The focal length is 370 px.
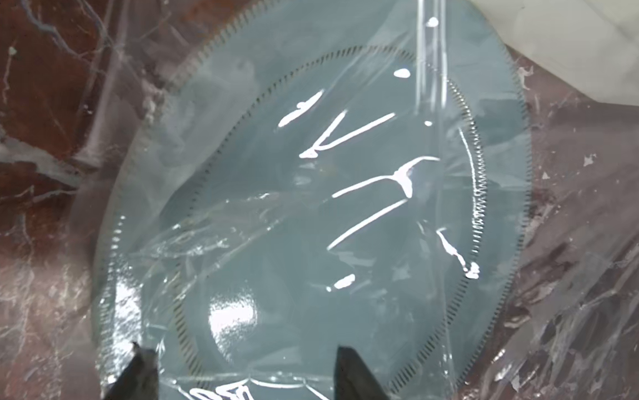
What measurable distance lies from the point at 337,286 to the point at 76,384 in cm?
11.3

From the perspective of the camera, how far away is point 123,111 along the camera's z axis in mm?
116

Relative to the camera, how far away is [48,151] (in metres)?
0.106

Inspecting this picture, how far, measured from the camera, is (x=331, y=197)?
0.540ft

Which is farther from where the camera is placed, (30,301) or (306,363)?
(306,363)

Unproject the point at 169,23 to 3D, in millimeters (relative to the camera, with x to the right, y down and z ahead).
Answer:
(-52, -57, 117)

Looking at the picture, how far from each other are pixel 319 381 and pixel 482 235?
113 mm

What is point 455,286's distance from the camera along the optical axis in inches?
8.98

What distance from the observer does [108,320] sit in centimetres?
11.8

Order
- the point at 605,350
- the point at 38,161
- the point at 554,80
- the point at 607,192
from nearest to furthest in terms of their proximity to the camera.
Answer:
the point at 38,161 → the point at 554,80 → the point at 607,192 → the point at 605,350

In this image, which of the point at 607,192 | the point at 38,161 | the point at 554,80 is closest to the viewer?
the point at 38,161

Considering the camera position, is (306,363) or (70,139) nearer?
(70,139)

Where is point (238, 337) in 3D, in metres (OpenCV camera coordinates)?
(-0.035, 0.053, 0.158)

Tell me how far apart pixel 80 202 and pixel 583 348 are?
0.414m

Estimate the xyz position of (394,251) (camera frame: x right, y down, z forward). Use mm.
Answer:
(34, 22, 196)

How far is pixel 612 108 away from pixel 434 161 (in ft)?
0.636

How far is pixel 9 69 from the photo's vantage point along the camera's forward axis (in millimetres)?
94

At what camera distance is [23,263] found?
0.363ft

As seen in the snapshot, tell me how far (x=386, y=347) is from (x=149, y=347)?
4.93 inches

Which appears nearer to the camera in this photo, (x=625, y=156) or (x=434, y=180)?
(x=434, y=180)

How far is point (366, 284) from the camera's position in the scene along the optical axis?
19.2 cm

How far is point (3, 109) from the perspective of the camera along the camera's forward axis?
0.096 m

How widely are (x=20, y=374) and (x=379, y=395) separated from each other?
0.123 meters
